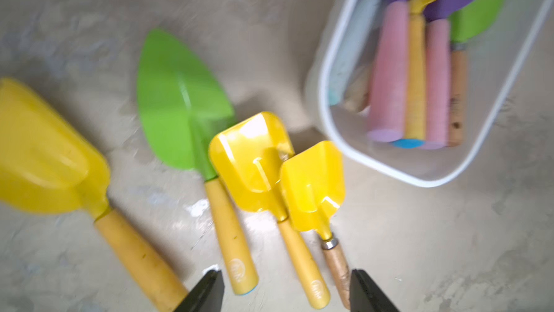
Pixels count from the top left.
Looking at the gripper, is the wooden-handled yellow shovel at [312, 181] off to its left or its right?
right
Going 19cm along the direction the fingers point: short of the green shovel at [180, 110] still? Reply YES or NO.
NO
How far left or right of the fingertips is the green shovel at [180, 110] in centimeters?
left 8.2
tcp to the wooden-handled yellow shovel at [312, 181] along the approach axis, how far
I need it in centimeters. Just the number.
10.8
